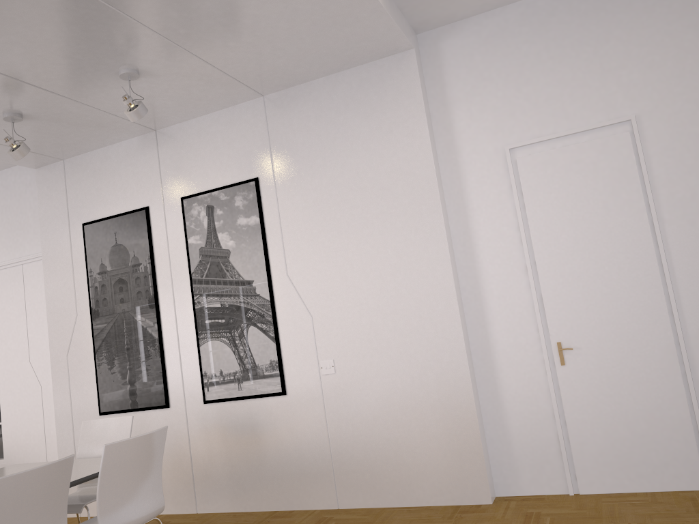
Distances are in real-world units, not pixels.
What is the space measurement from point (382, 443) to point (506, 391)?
98 centimetres

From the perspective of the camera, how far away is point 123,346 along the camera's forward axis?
541cm

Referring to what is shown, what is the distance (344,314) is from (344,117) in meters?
1.54

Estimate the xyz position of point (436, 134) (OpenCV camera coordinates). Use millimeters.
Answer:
(665, -876, 4625)

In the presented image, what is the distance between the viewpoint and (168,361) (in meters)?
5.23

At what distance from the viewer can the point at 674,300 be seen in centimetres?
391

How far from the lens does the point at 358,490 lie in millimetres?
4498

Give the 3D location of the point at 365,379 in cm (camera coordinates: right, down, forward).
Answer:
(12, 98, 454)

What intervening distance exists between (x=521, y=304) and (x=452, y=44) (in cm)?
203

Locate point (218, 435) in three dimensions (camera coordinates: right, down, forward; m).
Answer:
(-1.08, 1.54, 4.99)

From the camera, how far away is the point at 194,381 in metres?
5.11

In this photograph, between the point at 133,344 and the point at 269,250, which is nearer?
the point at 269,250

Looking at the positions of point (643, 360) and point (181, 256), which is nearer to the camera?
point (643, 360)

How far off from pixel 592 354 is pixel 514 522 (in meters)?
1.21

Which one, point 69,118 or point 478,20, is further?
point 69,118

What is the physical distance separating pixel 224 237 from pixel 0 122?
1961 mm

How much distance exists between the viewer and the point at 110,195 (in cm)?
560

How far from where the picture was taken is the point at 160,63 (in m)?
4.23

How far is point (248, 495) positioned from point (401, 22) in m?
3.81

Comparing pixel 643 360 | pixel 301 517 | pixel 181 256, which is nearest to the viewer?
pixel 643 360

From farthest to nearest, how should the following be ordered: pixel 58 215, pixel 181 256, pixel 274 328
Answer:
pixel 58 215
pixel 181 256
pixel 274 328

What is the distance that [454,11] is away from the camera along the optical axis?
4.47 meters

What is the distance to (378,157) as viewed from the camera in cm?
461
